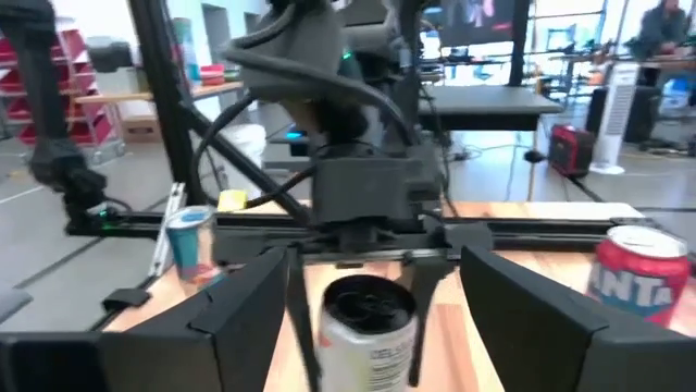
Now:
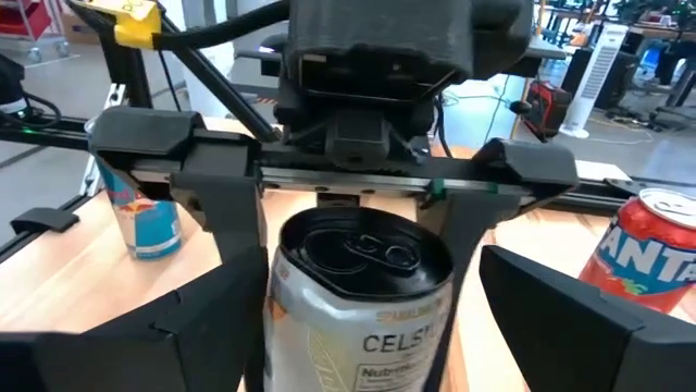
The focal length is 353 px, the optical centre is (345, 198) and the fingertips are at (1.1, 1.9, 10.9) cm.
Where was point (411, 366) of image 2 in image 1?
[397, 364]
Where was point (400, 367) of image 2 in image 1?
[391, 365]
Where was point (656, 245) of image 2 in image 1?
[628, 275]
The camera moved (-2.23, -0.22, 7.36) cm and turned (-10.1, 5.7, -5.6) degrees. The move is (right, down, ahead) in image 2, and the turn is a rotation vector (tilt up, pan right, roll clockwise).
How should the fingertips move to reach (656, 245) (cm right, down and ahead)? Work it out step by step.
Match in image 1: (628, 275)
Lens distortion: small
Without the rotation = (628, 275) rotated by (10.1, -5.7, 5.6) degrees = (563, 232)
Shift in x = 563 - 656 = -93 px
Pixels from centre = 563 - 345 = 218 px
Depth = (focal length × move right - pixels from centre × move ahead) / shift = (353 × (-2.23) - 218 × 7.36) / (-93) = (-787.19 - 1604.48) / (-93) = -2391.67 / (-93) = 25.7 cm
Right of the camera ≈ 23.0 cm
Down from the camera ≈ 3.5 cm
Offset = (right, down, depth) - fingertips = (23.0, 3.5, 25.7) - (1.1, 1.9, 10.9) = (21.9, 1.6, 14.8) cm
Between the fingers? no
